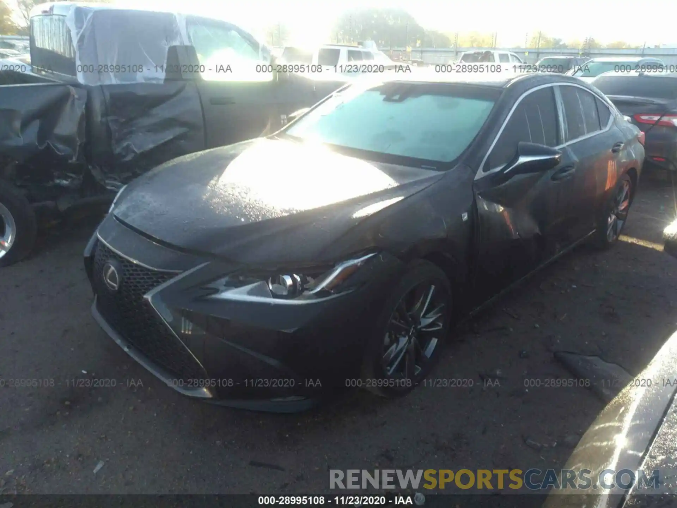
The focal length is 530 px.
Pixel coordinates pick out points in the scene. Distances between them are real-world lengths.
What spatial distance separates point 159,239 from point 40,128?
7.94 ft

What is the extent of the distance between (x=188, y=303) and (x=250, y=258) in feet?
1.06

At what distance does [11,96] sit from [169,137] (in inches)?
51.2

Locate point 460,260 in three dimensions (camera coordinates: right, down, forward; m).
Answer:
(0.69, 0.03, 2.99)

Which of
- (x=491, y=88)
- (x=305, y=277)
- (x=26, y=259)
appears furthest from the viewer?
(x=26, y=259)

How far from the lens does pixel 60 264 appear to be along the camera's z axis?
4.46 m

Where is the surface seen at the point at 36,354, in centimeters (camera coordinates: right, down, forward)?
(-184, 61, 323)

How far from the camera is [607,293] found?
4.34 metres

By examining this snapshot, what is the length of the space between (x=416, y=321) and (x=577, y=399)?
108 cm

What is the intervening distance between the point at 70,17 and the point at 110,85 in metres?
0.73

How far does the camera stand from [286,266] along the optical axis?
2.30m

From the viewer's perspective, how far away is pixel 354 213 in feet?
8.34

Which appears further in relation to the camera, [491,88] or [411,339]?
[491,88]

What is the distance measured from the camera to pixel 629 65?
11680 mm

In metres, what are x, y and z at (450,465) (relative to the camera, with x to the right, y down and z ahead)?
(0.53, 1.01, 2.53)

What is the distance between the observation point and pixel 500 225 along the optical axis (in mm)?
3219

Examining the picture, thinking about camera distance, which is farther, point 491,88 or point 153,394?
point 491,88

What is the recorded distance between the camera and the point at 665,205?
685cm

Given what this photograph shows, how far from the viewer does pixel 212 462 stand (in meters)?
2.48

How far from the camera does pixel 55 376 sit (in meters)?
3.04

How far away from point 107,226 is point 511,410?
2.40 m

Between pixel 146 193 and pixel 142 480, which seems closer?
pixel 142 480

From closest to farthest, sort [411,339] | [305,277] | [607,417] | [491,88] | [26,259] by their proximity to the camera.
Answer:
[607,417] < [305,277] < [411,339] < [491,88] < [26,259]
